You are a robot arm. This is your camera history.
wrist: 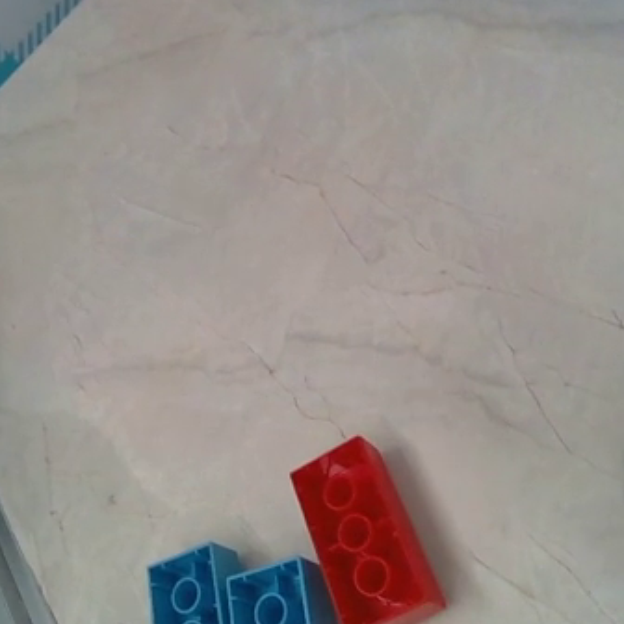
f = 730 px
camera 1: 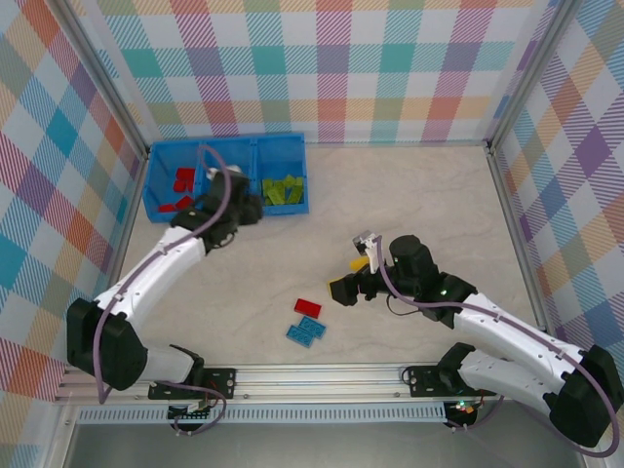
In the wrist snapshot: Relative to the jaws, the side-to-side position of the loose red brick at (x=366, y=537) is 2.8cm right.
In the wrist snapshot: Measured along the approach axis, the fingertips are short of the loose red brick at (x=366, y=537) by 12.7cm.
